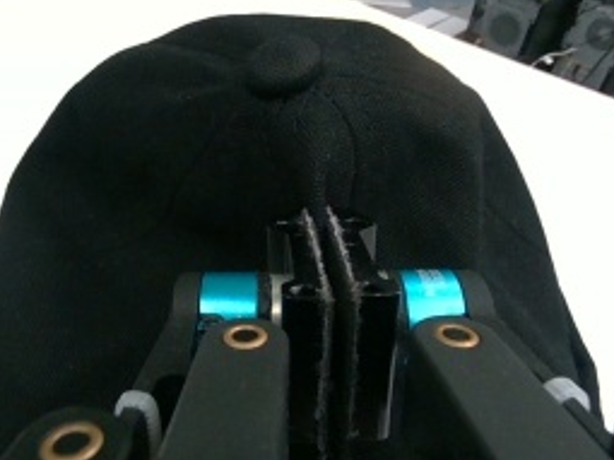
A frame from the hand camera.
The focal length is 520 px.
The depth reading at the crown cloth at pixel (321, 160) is twelve centimetres.
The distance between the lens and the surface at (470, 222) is fourteen centimetres.
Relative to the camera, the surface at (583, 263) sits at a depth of twenty-three centimetres.
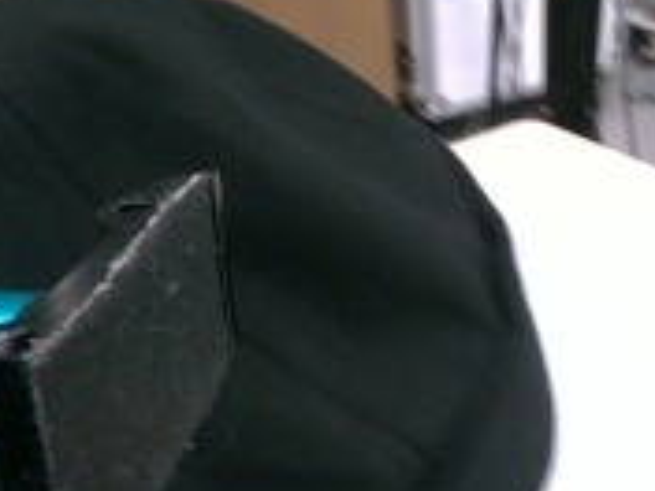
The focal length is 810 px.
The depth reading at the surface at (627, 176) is sixty-one centimetres.
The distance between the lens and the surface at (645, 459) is thirty-seven centimetres.
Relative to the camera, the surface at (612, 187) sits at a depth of sixty centimetres.
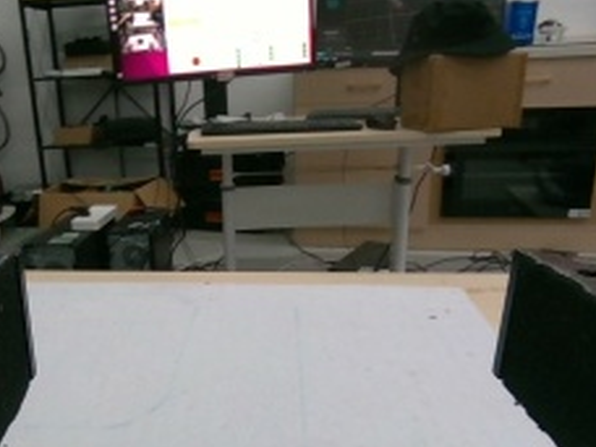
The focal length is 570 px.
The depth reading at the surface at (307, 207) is one hundred ninety-six centimetres.
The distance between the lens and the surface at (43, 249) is one hundred fifty-four centimetres.
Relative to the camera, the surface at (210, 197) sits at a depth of two hundred ninety-six centimetres.
